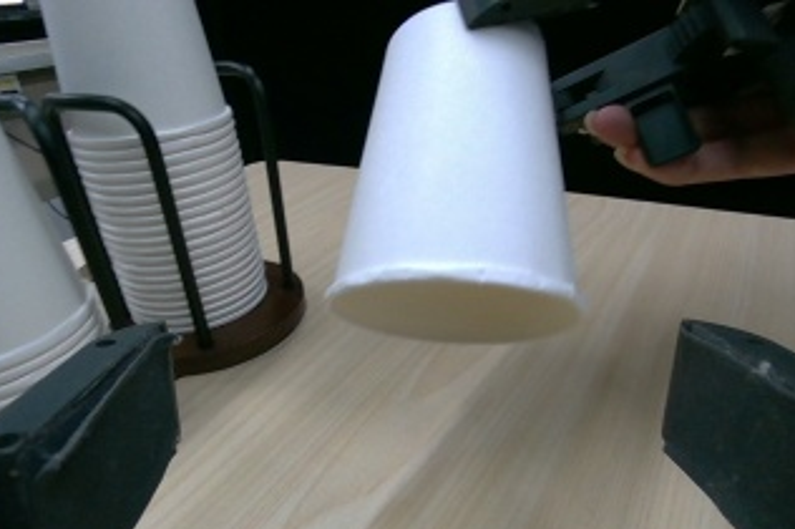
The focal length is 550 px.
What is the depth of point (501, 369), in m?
0.25
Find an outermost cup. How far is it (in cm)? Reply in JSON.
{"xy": [456, 255], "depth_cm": 13.4}
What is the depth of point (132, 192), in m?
0.24
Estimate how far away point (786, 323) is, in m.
0.27
